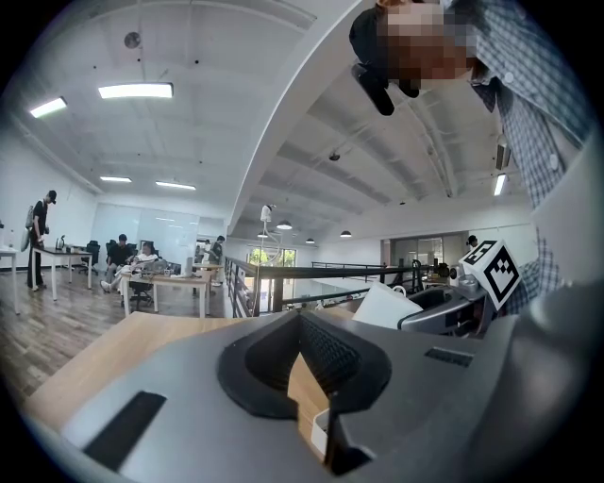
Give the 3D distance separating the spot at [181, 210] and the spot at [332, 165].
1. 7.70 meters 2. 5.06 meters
2

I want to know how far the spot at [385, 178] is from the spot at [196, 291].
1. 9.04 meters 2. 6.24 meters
2

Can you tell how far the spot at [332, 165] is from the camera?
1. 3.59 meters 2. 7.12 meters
1

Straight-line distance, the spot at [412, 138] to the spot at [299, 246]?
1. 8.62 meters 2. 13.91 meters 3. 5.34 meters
3

